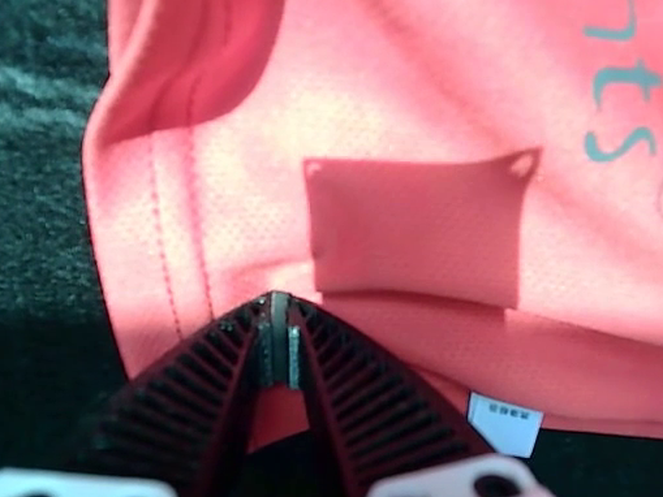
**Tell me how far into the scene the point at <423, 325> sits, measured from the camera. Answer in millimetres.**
Estimated at 128 mm.

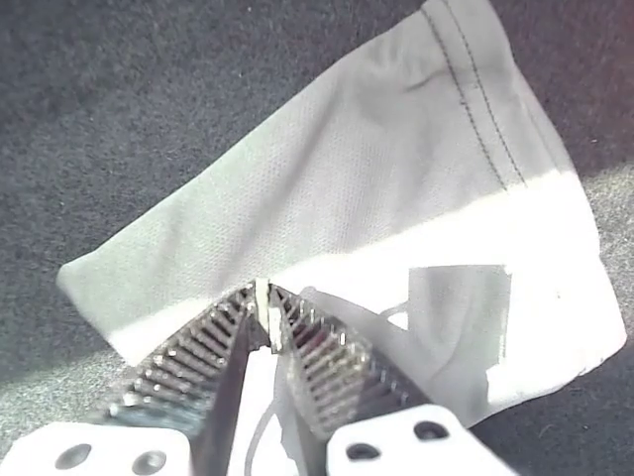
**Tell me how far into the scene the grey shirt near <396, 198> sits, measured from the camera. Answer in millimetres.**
Estimated at 156 mm.

